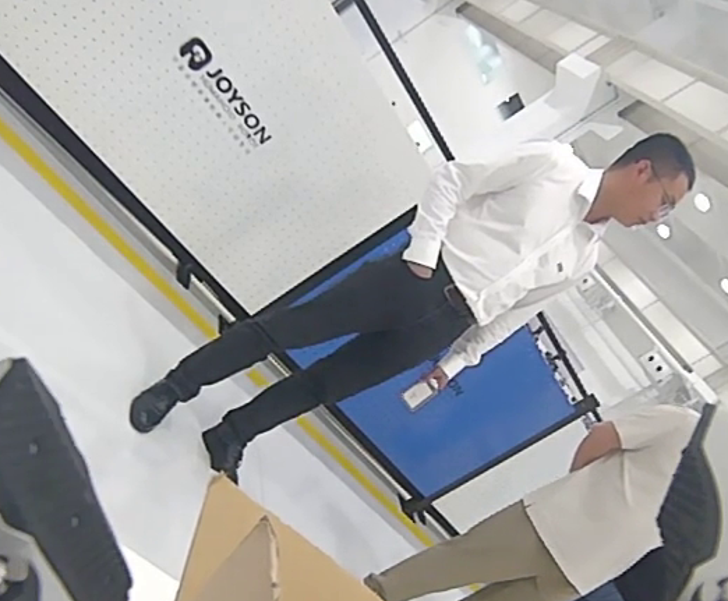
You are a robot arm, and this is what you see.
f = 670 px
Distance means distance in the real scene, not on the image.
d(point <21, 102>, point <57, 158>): 0.22 metres
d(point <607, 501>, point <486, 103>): 4.87 metres
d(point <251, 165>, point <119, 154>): 0.48 metres
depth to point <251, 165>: 2.55 metres
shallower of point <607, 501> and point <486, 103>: point <607, 501>
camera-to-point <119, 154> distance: 2.47 metres
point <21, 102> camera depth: 2.35 metres
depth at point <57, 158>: 2.49 metres
